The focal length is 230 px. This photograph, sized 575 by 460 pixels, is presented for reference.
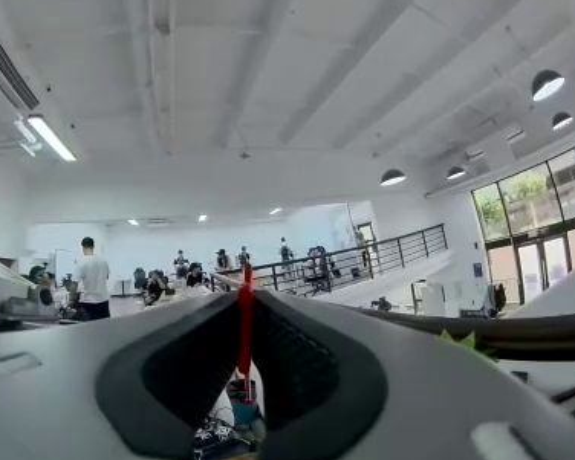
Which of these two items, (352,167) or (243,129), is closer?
(243,129)

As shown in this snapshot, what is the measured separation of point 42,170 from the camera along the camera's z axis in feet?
10.15

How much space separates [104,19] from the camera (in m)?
1.22

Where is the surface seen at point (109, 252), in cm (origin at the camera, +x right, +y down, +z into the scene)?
(-511.7, 89.5, 564.7)

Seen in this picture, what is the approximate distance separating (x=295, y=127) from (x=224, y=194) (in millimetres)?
2126

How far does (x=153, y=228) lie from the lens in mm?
6131

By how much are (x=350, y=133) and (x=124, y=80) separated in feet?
16.21

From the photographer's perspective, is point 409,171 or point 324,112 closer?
point 324,112

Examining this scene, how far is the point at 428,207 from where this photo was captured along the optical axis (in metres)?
7.13

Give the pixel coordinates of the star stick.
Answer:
(245, 332)

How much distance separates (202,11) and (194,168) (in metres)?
3.19

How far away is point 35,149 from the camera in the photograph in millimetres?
1844

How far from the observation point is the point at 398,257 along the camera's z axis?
651.4 centimetres

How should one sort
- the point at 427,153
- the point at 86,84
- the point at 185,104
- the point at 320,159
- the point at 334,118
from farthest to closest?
the point at 427,153
the point at 320,159
the point at 334,118
the point at 185,104
the point at 86,84

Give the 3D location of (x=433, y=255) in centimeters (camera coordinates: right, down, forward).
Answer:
(444.5, 91.7, 676.9)

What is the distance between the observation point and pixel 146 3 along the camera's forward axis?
46.77 inches

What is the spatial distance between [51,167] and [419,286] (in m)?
11.25

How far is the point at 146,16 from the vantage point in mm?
1308
